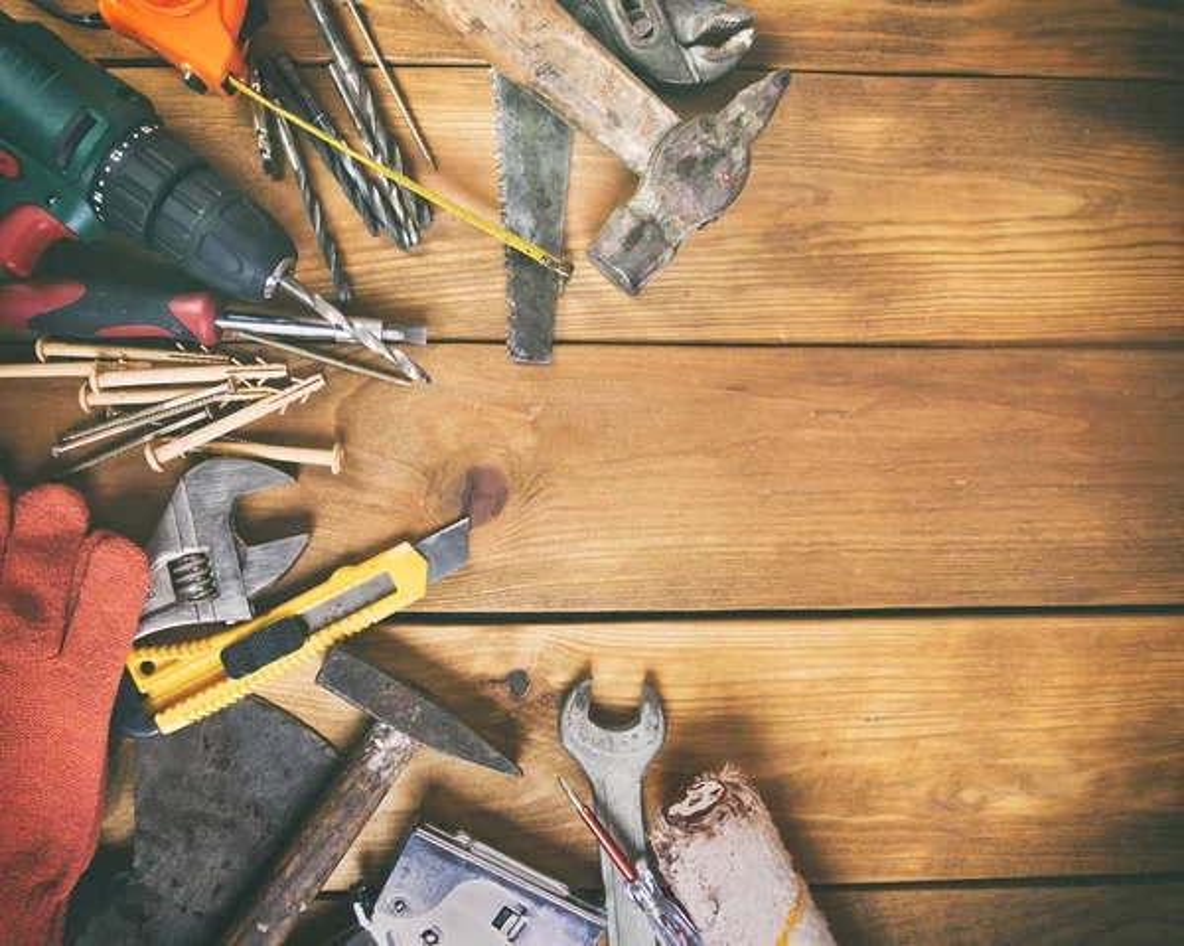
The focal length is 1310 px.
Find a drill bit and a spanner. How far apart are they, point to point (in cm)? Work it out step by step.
Drill bit: pixel (314, 210), depth ~ 56.0 cm
Spanner: pixel (212, 550), depth ~ 55.4 cm
Difference across the image ~ 15.0 cm
Depth difference = 56.0 - 55.4 = 0.6 cm
Distance = sqrt(difference across the image**2 + depth difference**2) = sqrt(15.0**2 + 0.6**2) = 15.0 cm
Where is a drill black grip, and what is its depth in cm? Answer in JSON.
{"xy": [194, 216], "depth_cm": 52.0}
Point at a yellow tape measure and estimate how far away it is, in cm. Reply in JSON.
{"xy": [419, 190], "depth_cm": 55.1}
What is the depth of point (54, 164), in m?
0.52
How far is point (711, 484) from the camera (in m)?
0.59
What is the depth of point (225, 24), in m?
0.53
